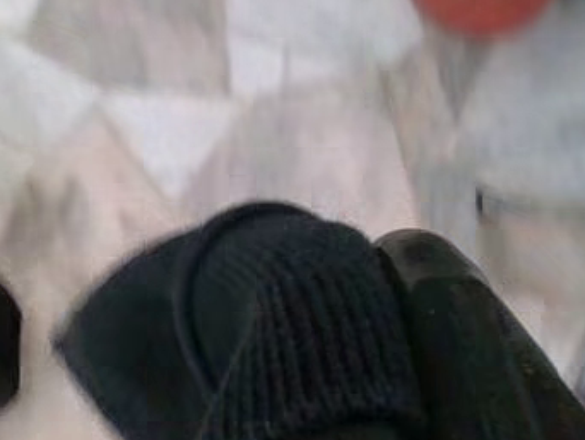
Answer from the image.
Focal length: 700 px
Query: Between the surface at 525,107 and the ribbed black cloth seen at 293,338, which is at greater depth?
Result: surface at 525,107
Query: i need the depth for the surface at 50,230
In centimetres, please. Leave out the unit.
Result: 81
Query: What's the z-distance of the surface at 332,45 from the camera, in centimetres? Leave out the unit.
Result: 96
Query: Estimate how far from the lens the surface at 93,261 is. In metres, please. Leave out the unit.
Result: 0.80
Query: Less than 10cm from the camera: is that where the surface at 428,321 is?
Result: yes
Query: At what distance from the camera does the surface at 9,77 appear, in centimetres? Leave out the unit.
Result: 91
